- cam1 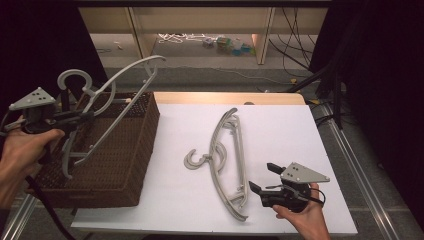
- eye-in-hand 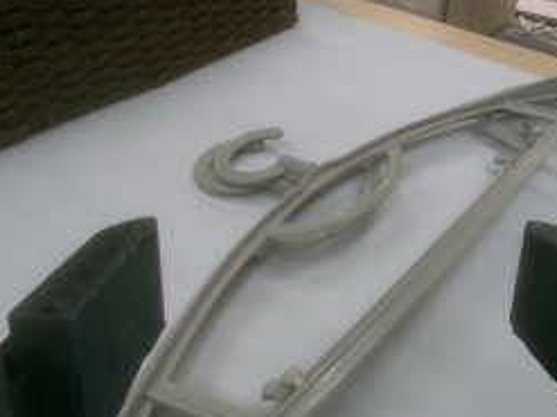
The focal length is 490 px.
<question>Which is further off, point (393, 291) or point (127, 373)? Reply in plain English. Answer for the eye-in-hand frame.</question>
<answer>Point (393, 291) lies farther out.</answer>
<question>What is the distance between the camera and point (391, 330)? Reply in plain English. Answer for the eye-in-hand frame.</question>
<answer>Maybe 0.249 meters.</answer>
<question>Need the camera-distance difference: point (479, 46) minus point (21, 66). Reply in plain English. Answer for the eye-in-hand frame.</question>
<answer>Around 0.163 meters deeper.</answer>
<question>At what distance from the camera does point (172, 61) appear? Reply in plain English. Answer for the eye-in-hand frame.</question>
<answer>The depth is 0.448 meters.</answer>
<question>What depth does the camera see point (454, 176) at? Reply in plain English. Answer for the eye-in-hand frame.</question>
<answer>Close to 0.338 meters.</answer>
